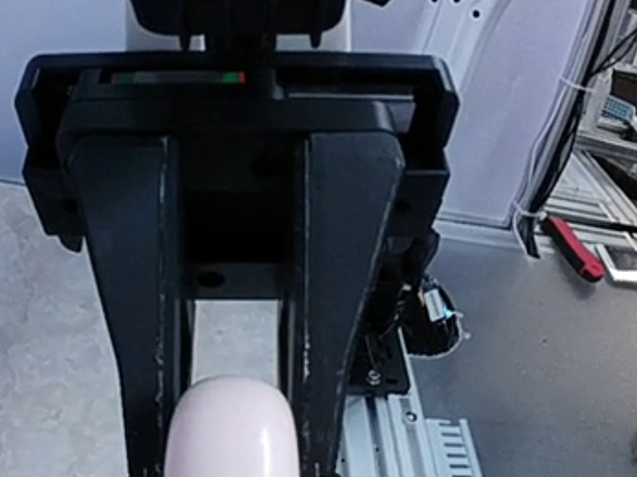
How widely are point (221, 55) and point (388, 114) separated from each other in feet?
0.128

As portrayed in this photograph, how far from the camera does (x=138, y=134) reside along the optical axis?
126mm

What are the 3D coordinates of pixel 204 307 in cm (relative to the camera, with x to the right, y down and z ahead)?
(-10.0, 6.2, 57.1)

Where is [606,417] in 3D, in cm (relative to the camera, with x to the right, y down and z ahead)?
(28.0, 17.3, 57.2)

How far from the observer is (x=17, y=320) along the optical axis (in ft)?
1.625

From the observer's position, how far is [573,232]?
0.864 m

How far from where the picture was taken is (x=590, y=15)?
2.196 ft

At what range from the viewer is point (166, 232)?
0.382ft

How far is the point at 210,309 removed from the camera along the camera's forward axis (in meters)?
0.573

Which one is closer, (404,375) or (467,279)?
(404,375)

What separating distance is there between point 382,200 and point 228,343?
438 mm

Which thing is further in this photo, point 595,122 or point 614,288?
point 595,122

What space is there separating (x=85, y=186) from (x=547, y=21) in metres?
0.687

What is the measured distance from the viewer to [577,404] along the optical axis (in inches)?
22.76

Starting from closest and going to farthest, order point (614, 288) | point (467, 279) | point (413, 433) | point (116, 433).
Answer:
point (116, 433)
point (413, 433)
point (467, 279)
point (614, 288)

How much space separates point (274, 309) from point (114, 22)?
0.339 m

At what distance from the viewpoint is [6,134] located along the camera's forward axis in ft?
2.257

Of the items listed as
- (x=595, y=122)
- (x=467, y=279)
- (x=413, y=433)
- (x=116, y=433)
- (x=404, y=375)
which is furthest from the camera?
(x=595, y=122)

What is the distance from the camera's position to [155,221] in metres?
0.117

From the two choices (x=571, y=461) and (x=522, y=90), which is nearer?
(x=571, y=461)

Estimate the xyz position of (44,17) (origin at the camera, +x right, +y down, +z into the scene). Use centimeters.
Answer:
(-28.7, -23.4, 61.7)

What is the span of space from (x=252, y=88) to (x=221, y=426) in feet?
0.246

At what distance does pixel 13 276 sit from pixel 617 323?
64.8 cm
